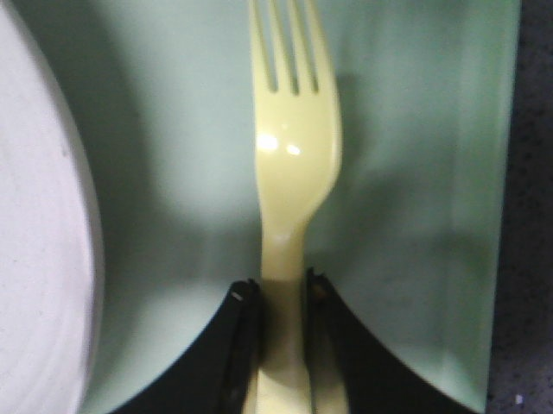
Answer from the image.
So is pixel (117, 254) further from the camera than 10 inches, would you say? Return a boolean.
false

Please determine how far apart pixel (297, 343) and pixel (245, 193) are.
They're about 1.8 inches apart.

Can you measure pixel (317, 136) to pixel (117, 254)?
3.0 inches

